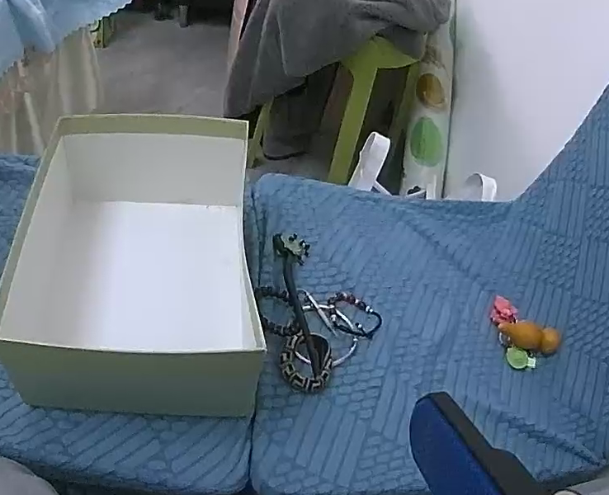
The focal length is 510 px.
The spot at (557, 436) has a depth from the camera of 441 millimeters.
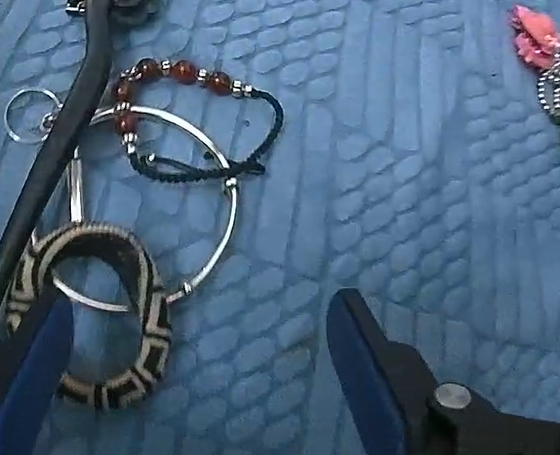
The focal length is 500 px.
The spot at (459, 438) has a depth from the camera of 73 millimeters.
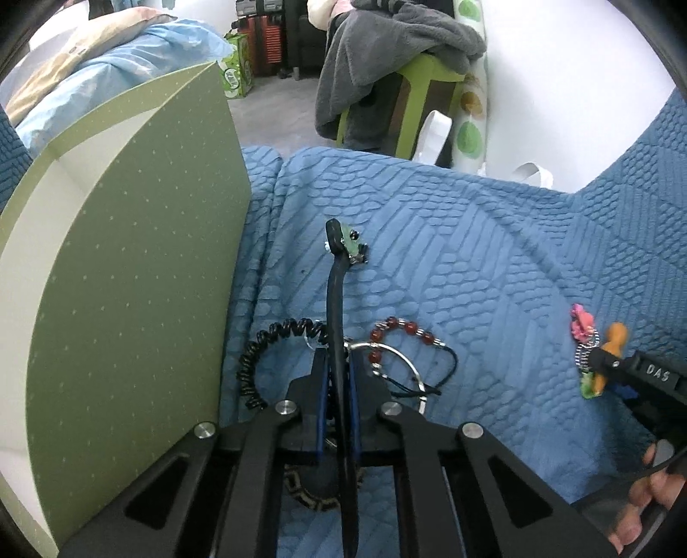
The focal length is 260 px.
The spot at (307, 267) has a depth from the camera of 168 millimeters.
